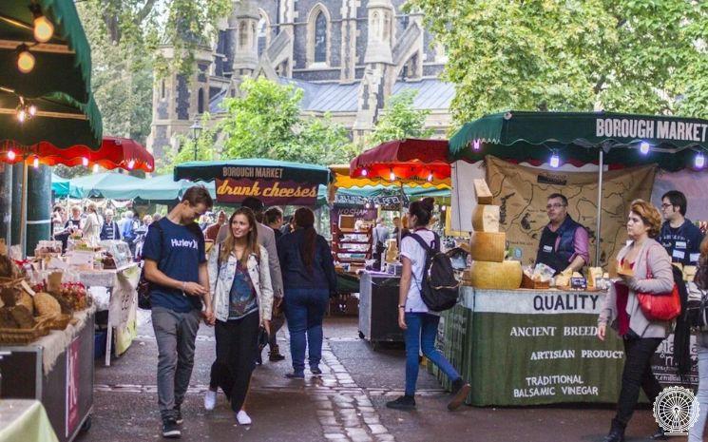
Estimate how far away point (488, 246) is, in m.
9.844
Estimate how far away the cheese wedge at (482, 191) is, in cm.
1015.6
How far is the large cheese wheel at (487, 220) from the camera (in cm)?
1000.0
